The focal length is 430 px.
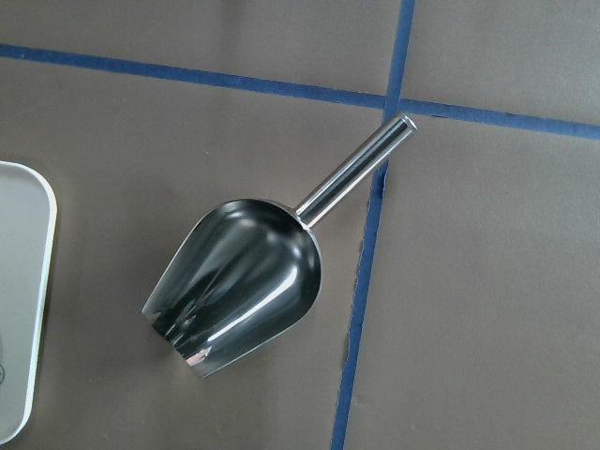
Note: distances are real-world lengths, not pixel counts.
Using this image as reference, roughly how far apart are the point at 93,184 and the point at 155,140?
0.060 meters

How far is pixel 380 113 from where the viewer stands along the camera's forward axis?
1.082 ft

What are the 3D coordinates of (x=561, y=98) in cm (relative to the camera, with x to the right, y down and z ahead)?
(19.5, -9.4, 32.4)

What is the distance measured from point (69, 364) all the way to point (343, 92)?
305mm

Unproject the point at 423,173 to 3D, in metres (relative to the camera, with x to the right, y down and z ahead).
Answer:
(0.093, -0.038, 0.330)

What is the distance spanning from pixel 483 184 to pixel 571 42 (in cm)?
12.3

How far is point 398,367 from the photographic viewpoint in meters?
0.338

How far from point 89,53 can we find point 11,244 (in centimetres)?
16.1

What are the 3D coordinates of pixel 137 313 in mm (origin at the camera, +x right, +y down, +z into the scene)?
(-130, 71, 344)

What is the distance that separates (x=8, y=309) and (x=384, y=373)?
30.1cm

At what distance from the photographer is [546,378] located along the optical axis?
334 mm

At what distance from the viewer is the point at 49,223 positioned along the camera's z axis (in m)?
0.337

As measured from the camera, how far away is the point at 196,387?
34.5 cm

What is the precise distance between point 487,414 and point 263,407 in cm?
17.4

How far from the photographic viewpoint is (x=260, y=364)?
34.2cm

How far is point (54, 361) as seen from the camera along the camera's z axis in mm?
348

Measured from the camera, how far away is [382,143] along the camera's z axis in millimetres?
277

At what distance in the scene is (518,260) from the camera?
33.1 cm
